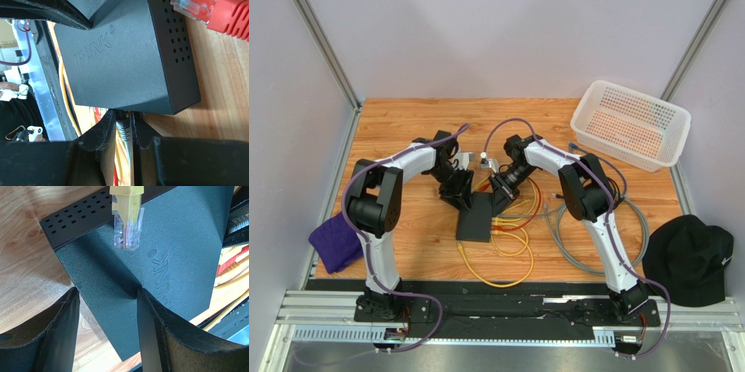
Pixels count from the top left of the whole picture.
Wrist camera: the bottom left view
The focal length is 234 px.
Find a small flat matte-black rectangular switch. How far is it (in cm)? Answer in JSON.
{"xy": [178, 246], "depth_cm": 13.6}
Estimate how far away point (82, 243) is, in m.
0.105
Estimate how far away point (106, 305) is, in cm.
14.4
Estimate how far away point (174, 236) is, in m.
0.129
